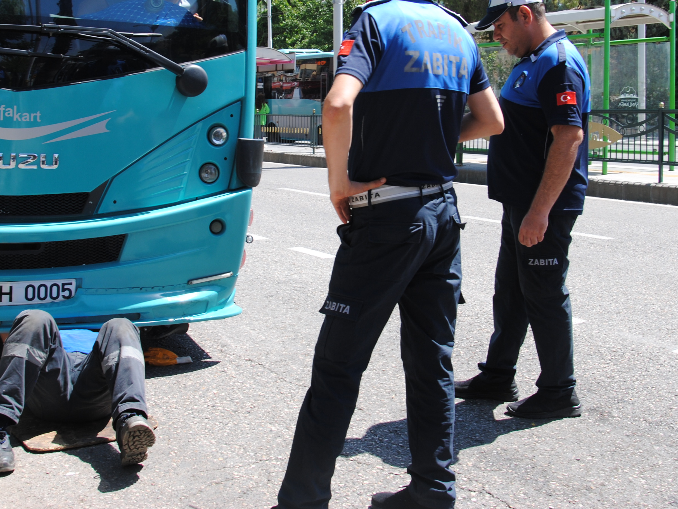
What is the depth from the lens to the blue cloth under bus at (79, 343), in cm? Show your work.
Opposite edges: (59, 332), (98, 336)
Real span parallel to the image plane ≈ 17.1 cm
Span in the image = √((98 − 59)² + (336 − 332)²) = 39 px
Focal length ≈ 840 px
Depth = focal length × real span ÷ span in the image = 840 × 17.1 ÷ 39 = 368.3 cm
